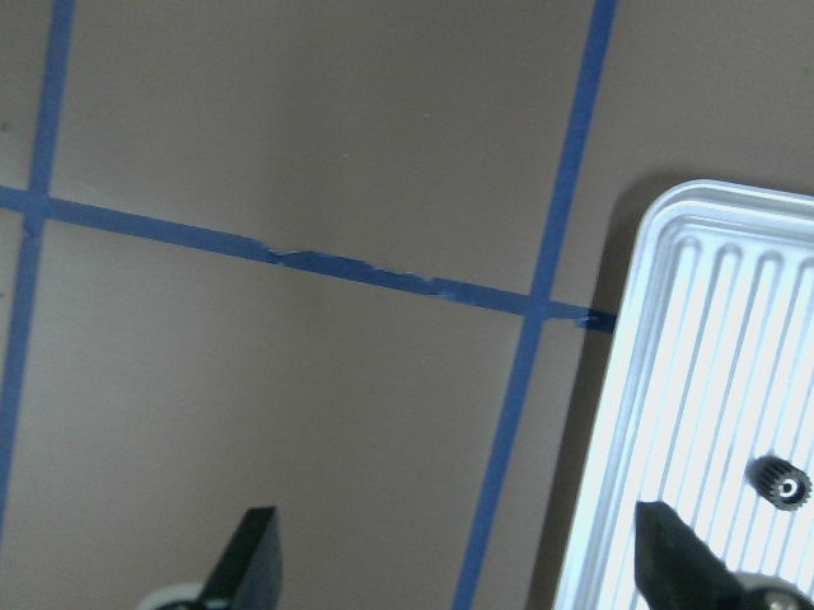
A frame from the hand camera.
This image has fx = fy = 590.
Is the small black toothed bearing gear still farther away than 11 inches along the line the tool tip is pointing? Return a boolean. false
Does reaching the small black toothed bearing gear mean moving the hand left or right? right
